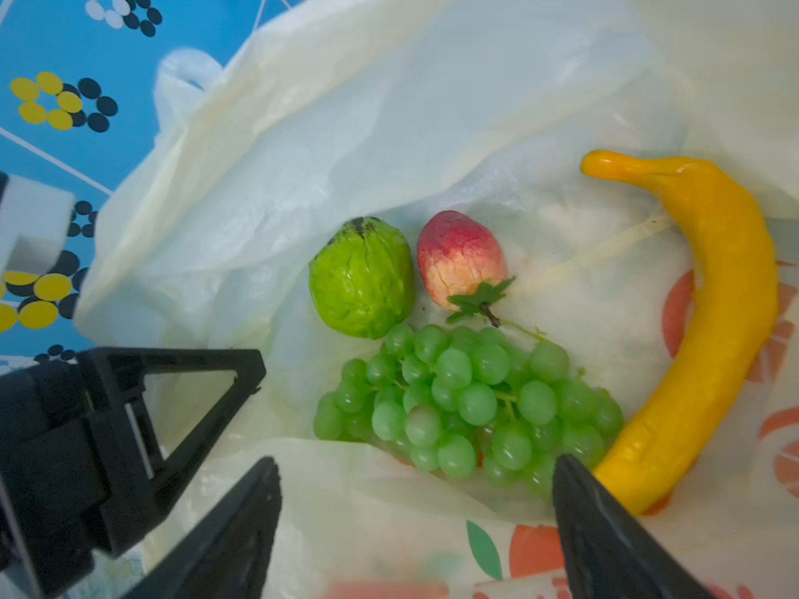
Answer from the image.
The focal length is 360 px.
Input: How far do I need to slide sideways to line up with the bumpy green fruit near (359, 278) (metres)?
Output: Left: 0.029 m
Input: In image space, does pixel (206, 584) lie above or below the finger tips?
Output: Below
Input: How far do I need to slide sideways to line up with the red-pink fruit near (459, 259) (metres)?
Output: Right: 0.029 m
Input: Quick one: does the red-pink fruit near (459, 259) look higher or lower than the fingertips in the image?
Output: Higher
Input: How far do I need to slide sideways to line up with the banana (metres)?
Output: Right: 0.135 m
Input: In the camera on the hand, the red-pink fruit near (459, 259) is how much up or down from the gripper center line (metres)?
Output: Up: 0.005 m
